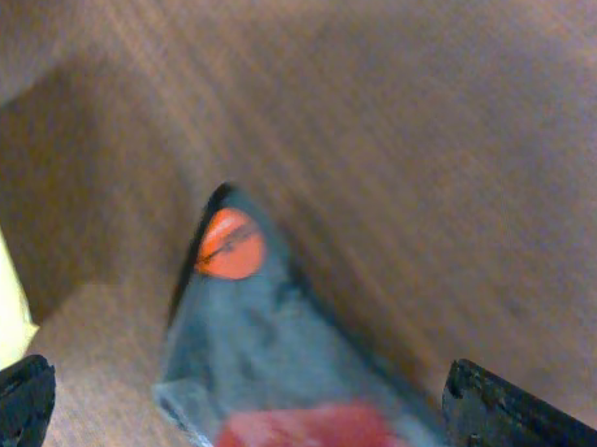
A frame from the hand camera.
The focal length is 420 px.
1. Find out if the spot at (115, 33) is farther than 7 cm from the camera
yep
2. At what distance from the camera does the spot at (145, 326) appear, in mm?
129
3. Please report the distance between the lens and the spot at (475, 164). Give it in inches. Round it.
5
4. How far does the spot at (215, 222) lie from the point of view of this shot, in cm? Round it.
11
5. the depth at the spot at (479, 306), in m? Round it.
0.12
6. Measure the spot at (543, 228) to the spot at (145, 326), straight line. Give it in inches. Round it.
5
